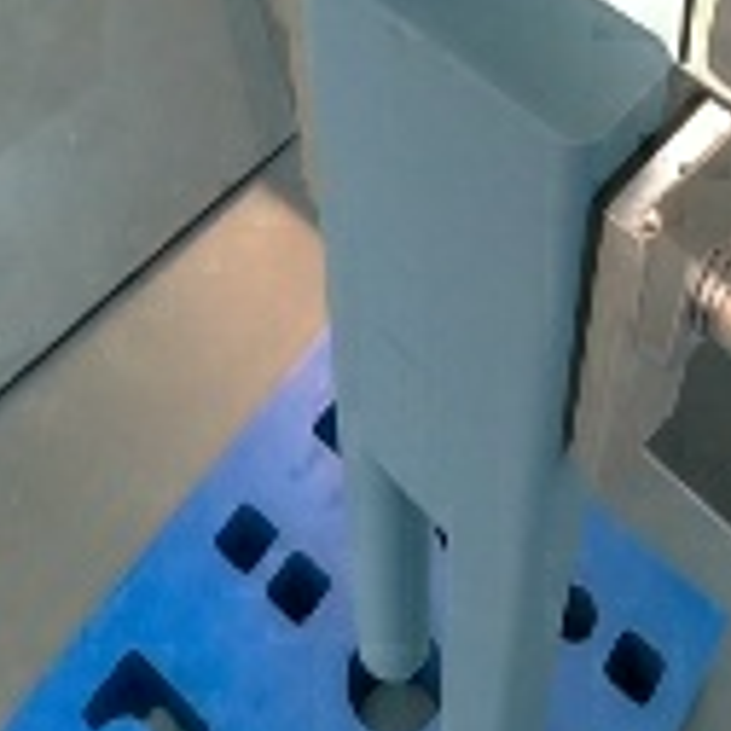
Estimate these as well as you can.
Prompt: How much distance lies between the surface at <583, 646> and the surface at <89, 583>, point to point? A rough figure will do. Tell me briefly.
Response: That's roughly 25 cm.

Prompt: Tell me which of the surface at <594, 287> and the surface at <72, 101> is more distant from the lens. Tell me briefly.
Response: The surface at <72, 101>, I'd say.

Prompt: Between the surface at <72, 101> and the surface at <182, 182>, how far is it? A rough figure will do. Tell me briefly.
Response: Roughly 7 cm in a straight line.

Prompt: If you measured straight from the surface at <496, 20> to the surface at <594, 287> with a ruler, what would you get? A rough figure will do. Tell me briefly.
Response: I'd say 3 cm.

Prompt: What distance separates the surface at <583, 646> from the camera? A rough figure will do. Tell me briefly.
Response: Its depth is about 39 cm.

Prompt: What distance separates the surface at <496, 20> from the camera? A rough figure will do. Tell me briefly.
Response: 11 cm, roughly.

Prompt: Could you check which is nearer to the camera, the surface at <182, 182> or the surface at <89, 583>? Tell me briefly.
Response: The surface at <89, 583> sits closer.

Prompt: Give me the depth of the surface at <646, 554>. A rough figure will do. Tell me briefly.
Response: Approximately 41 cm.

